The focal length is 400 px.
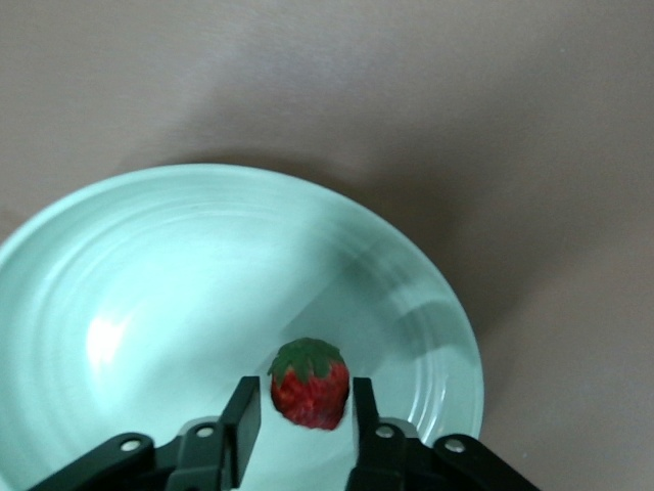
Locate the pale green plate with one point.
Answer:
[203, 267]

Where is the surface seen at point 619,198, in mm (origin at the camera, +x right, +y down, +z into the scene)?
(114, -20, 155)

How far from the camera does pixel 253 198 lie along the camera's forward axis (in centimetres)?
13.9

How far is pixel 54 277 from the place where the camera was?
147mm

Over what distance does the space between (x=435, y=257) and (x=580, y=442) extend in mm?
126

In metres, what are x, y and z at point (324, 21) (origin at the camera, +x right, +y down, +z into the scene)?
(-0.002, -0.078, 0.134)

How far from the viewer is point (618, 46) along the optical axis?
138 mm

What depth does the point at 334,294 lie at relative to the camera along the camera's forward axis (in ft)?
0.531

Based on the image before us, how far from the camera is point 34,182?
15.0 centimetres

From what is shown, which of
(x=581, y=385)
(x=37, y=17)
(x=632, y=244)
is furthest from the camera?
(x=581, y=385)

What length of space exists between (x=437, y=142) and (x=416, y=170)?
0.013 metres

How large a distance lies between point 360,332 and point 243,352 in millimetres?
51

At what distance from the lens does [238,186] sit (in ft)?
0.439

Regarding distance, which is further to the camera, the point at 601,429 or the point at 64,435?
the point at 601,429

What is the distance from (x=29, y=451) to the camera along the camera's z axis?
0.162 m

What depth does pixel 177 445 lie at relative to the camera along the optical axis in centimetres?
11.5

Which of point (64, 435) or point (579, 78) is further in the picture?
point (64, 435)

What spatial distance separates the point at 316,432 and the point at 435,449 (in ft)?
0.287
